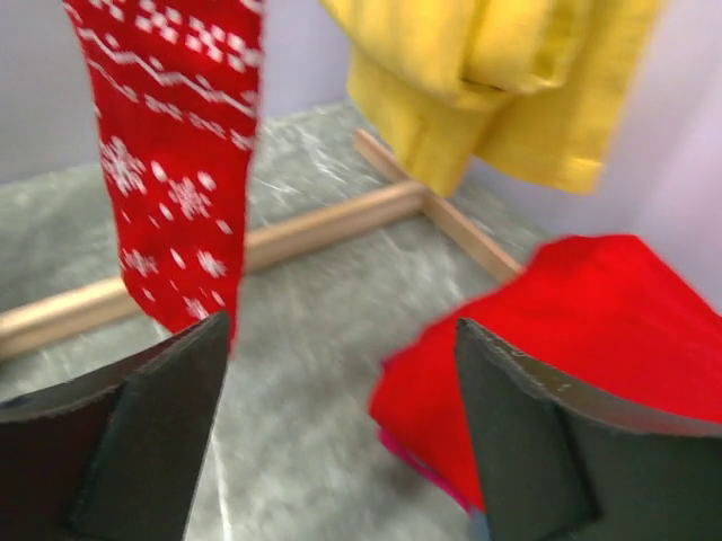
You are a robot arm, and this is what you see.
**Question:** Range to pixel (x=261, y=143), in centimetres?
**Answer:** 53.2 cm.

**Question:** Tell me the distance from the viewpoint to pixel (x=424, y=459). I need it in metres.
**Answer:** 0.262 m.

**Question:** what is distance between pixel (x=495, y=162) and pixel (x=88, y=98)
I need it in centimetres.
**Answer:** 39.4 cm.

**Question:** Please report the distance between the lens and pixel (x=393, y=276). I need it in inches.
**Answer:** 16.1 in.

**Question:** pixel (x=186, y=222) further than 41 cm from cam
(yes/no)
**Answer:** No.

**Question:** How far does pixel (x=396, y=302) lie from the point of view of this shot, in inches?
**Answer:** 15.3 in.

